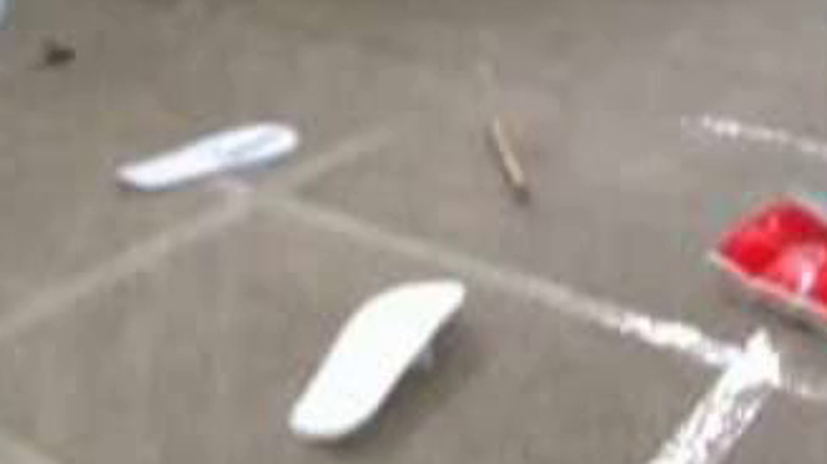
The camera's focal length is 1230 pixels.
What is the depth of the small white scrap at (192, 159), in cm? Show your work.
Actual size ≈ 25.0 cm
Edge pixels: (120, 178), (296, 134)
Size in the image = √((296 - 120)² + (178 - 134)²) = 181 px
Distance = focal length × actual size / size in the image = 1230 × 25.0 / 181 = 169.9 cm
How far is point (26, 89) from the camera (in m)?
1.895
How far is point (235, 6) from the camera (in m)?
2.324
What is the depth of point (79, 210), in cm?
147.1
